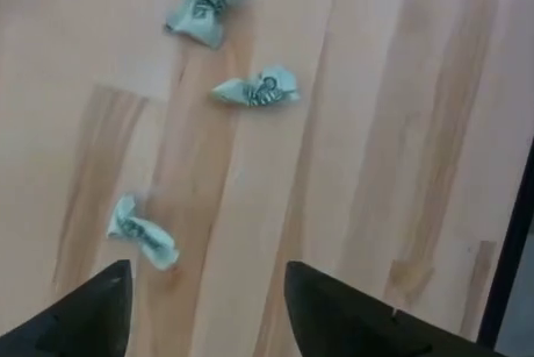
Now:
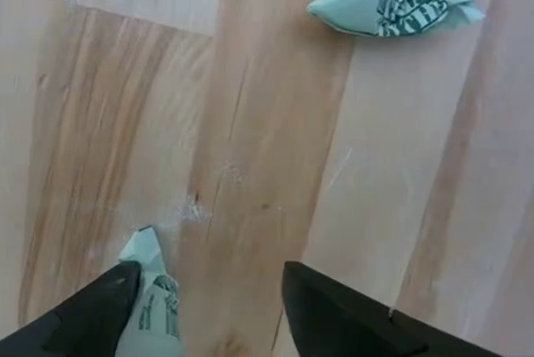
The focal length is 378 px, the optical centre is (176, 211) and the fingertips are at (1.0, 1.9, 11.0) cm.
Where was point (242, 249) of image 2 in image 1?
[181, 213]
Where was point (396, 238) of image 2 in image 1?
[273, 213]
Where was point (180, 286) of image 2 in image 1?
[146, 227]
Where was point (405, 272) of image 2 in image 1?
[281, 233]
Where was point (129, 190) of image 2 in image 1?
[122, 175]
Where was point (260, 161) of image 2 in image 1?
[191, 166]
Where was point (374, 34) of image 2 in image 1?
[245, 104]
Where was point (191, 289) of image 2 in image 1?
[153, 232]
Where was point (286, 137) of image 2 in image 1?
[204, 154]
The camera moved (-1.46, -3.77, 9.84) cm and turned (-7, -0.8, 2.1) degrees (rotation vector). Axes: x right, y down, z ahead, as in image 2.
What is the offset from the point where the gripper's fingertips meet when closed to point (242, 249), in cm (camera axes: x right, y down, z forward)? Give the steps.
In image 1: (181, 213)
Lens distortion: small
With the camera's turn undone = (181, 213) rotated by (7, 0.8, -2.1) degrees = (186, 166)
Disparity in y = 166 - 249 = -83 px
Pixels from centre = 166 - 211 = -45 px
Depth = (focal length · move down - pixels from centre · move ahead) / disparity = (378 · (-3.77) - (-45) · 9.84) / (-83) = (-1425.06 - (-442.8)) / (-83) = -982.26 / (-83) = 11.8 cm
Right of the camera = (x - centre x) · depth / focal length = (242 - 176) · 11.8 / 378 = 2.1 cm
Down from the camera = (y - centre y) · depth / focal length = (249 - 211) · 11.8 / 378 = 1.2 cm
Offset = (right, down, depth) - fingertips = (2.1, 1.2, 11.8) - (1.0, 1.9, 11.0) = (1.1, -0.7, 0.8) cm
Between the fingers? maybe
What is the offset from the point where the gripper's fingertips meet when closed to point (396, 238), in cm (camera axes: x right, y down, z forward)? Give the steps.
In image 1: (273, 213)
Lens distortion: small
With the camera's turn undone = (273, 213) rotated by (7, 0.8, -2.1) degrees = (279, 163)
Disparity in x = 279 - 396 = -117 px
Pixels from centre = 279 - 176 = 103 px
Depth = (focal length · move right - pixels from centre · move ahead) / disparity = (378 · (-1.46) - 103 · 9.84) / (-117) = (-551.88 - 1013.52) / (-117) = -1565.4 / (-117) = 13.4 cm
Right of the camera = (x - centre x) · depth / focal length = (396 - 176) · 13.4 / 378 = 7.8 cm
Down from the camera = (y - centre y) · depth / focal length = (238 - 211) · 13.4 / 378 = 1.0 cm
Offset = (right, down, depth) - fingertips = (7.8, 1.0, 13.4) - (1.0, 1.9, 11.0) = (6.8, -0.9, 2.4) cm
Between the fingers? no
